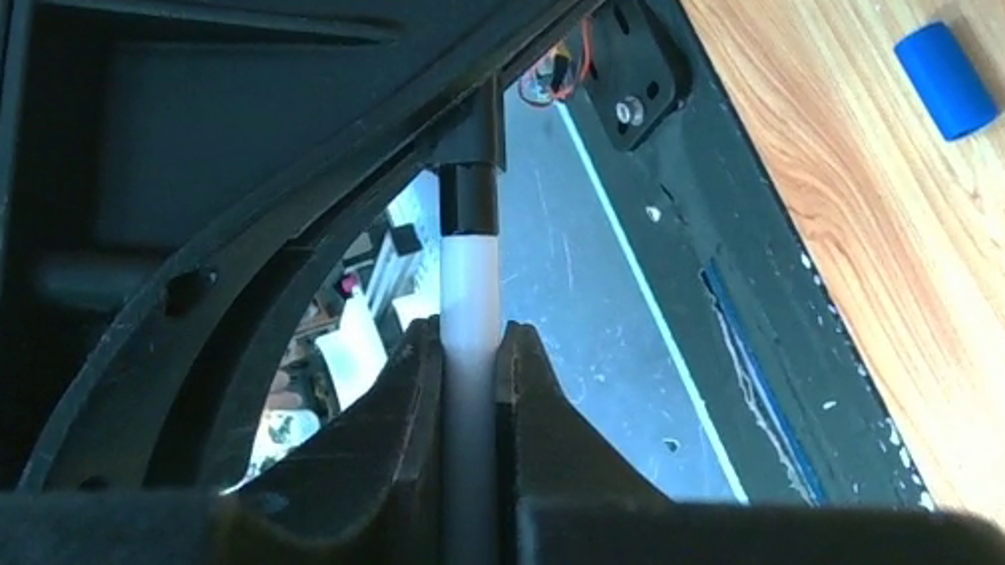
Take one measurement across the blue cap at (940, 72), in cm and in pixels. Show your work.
Physical span ≈ 3.1 cm
Edge pixels: (917, 32), (974, 130)
Apparent span = √((974 − 917)² + (130 − 32)²) = 113 px
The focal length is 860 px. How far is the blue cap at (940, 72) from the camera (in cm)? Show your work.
Depth = focal length × physical span ÷ apparent span = 860 × 3.1 ÷ 113 = 23.6 cm
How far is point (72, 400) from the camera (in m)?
0.108
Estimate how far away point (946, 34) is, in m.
0.234
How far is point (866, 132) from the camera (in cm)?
27.9
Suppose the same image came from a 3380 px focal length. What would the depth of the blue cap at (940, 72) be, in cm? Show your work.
Depth = focal length × physical span ÷ apparent span = 3380 × 3.1 ÷ 113 = 92.7 cm
